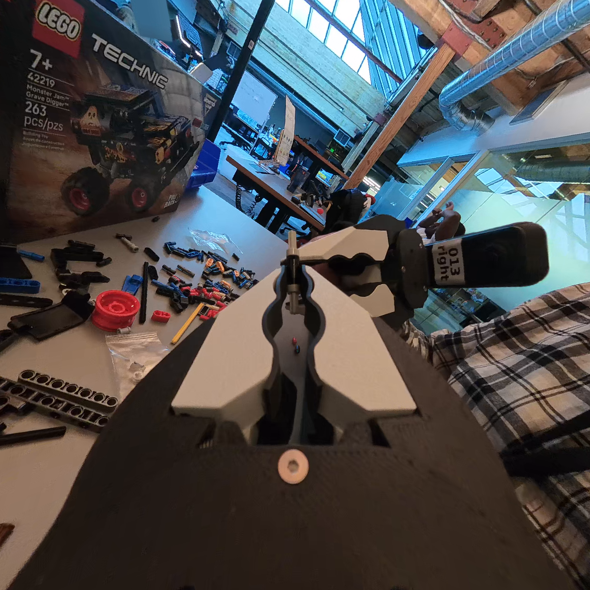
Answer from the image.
**For this image, determine the depth of the surface at <568, 401>. Spell it out.**
Twenty-two centimetres

**For this photo, is the surface at <347, 248> or the surface at <488, 329> closer to the camera?**
The surface at <347, 248>

**what is distance of the surface at <378, 309> to the camera
Spell it out.**
Nineteen centimetres

**Tell me the distance from the viewpoint to the surface at <80, 202>. Spell it out.**
Twenty-five centimetres

**So how far away from us is the surface at <29, 517> in this picture? Spell it out.**
Twelve centimetres

**What's the range from the camera to the surface at <241, 349>? Spell it out.**
Eight centimetres

